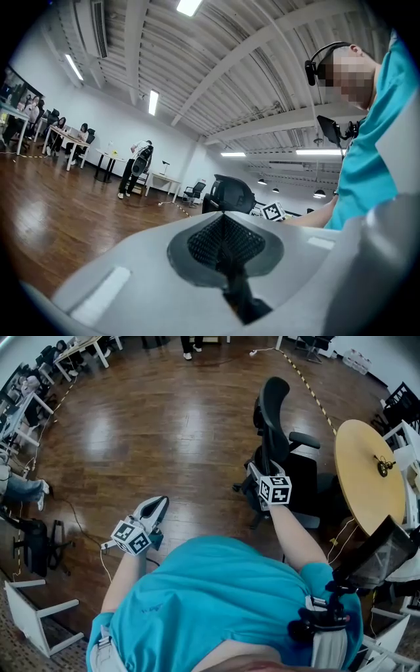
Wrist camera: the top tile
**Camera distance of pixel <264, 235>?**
about 5.9 centimeters

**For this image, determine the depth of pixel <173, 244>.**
about 5.4 centimeters

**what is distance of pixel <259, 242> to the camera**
about 5.9 centimeters

